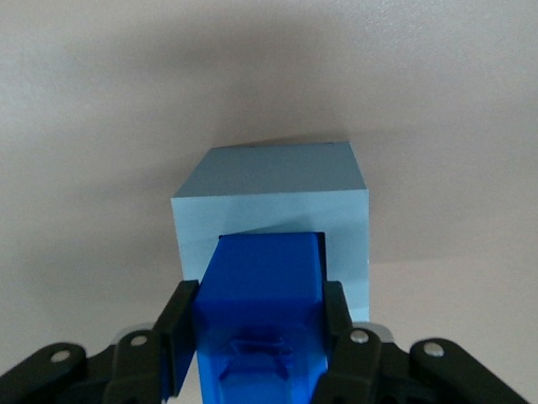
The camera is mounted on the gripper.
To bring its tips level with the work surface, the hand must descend 116 mm.
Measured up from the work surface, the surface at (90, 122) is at 0 mm.
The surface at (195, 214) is 79 mm above the work surface.
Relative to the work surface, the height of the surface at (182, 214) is 79 mm.
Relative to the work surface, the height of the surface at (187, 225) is 79 mm.
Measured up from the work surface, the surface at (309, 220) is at 77 mm.
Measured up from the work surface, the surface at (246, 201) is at 78 mm.
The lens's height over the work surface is 248 mm.
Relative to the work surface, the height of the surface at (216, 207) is 78 mm.
